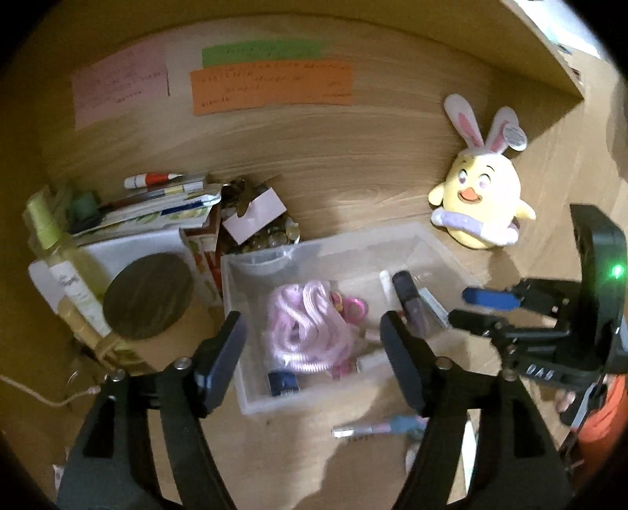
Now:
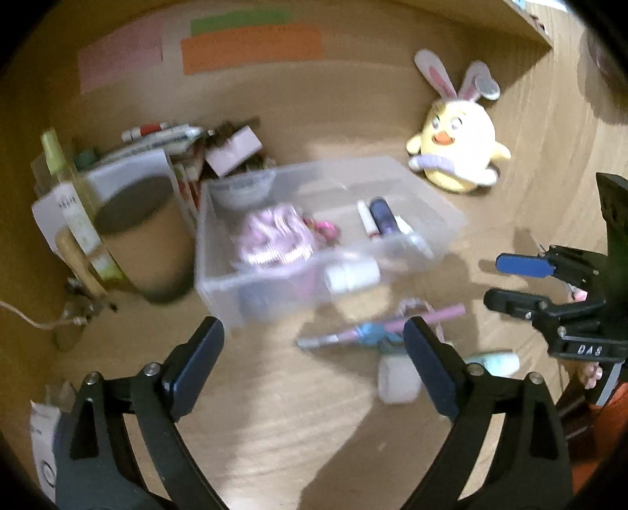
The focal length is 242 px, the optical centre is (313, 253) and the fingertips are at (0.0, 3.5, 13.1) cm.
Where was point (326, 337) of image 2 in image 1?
[359, 427]
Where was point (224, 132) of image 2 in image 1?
[243, 190]
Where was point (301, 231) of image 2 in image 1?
[330, 313]
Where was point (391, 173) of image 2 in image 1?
[416, 242]
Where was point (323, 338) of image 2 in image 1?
[356, 428]
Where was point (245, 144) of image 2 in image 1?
[268, 208]
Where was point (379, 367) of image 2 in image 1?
[408, 453]
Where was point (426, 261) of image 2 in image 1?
[451, 342]
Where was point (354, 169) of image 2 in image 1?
[380, 238]
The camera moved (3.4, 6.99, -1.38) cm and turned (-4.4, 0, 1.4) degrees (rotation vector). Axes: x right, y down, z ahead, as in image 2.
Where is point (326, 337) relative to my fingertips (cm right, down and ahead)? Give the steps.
In image 1: (359, 427)
Lens distortion: too large to triangulate
Depth ≈ 19.7 cm
Right of the camera ≈ 1.1 cm
Down from the camera ≈ 7.1 cm
From the fingertips = (right, down, depth) − fingertips = (1.1, 7.1, 19.7) − (0.0, 3.5, 13.1) = (1.1, 3.6, 6.6) cm
Between the fingers? no
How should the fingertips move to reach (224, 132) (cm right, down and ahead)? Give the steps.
In image 1: (243, 190)
Lens distortion: too large to triangulate
Depth ≈ 26.7 cm
Right of the camera ≈ -11.4 cm
Down from the camera ≈ -15.7 cm
From the fingertips = (right, down, depth) − fingertips = (-11.4, -15.7, 26.7) − (0.0, 3.5, 13.1) = (-11.4, -19.2, 13.6) cm
Between the fingers? no
